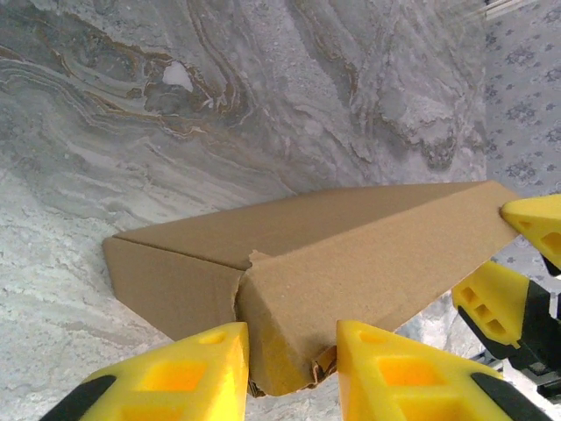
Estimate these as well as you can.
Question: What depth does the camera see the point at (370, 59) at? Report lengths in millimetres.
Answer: 384 millimetres

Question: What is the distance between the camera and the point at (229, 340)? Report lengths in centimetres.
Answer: 7.7 centimetres

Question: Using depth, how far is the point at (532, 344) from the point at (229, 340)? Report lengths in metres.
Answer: 0.210 metres

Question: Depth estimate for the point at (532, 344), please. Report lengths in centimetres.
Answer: 20.3 centimetres

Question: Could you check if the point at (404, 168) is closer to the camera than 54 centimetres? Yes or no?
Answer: yes

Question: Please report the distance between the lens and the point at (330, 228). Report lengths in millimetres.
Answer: 137 millimetres

